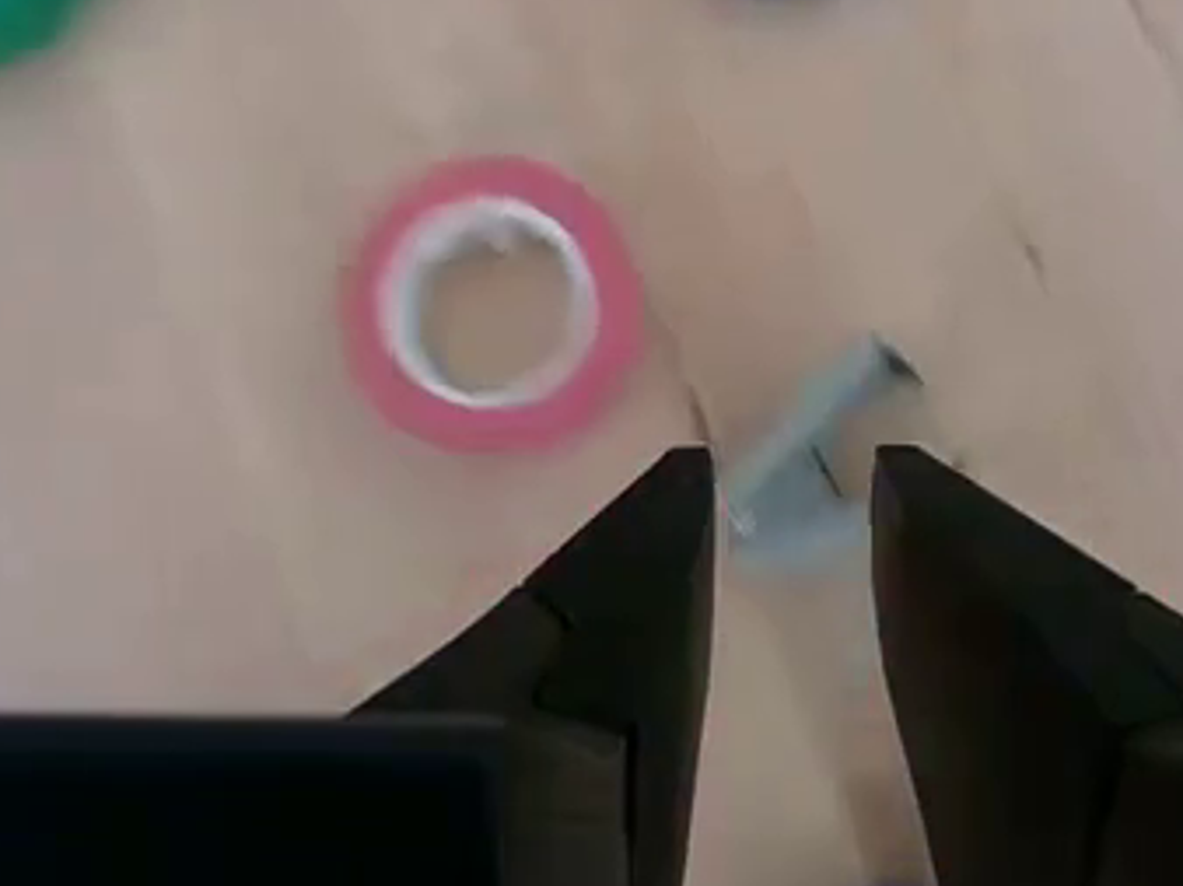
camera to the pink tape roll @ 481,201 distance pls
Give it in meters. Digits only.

0.238

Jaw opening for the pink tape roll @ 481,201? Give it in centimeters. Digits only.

6.1

